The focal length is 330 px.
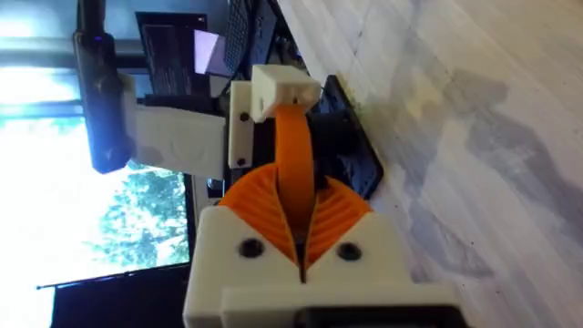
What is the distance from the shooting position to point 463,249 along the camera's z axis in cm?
30.1

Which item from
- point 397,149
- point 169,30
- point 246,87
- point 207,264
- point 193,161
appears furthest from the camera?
point 169,30

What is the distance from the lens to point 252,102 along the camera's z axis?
0.259 meters

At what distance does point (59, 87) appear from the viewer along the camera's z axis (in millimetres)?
3327

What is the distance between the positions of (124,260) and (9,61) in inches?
84.31

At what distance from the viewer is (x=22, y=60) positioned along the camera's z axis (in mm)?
3069

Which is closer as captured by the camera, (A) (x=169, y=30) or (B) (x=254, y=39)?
(B) (x=254, y=39)

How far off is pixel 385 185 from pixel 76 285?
1839 mm

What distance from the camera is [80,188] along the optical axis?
135.75 inches

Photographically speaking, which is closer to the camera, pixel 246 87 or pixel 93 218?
pixel 246 87

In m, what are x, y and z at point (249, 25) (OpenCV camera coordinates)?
(-0.150, -0.432, 1.074)

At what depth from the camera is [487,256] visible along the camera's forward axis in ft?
0.902

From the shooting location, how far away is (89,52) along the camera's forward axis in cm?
27.0

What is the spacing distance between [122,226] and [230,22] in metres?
3.001

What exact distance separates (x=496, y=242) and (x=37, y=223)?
4059mm

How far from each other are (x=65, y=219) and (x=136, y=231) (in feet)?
2.213

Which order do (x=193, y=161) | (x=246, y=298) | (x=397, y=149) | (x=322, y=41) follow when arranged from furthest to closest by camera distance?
(x=322, y=41) > (x=397, y=149) > (x=193, y=161) > (x=246, y=298)

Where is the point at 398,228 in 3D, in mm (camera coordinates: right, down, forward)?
(122, 82, 395)

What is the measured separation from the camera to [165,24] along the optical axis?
183.8cm

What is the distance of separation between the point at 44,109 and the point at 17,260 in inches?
59.12

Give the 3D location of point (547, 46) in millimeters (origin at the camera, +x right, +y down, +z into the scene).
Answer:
(164, -74, 218)

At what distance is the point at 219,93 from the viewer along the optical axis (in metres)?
2.251

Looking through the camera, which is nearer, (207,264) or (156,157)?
(207,264)
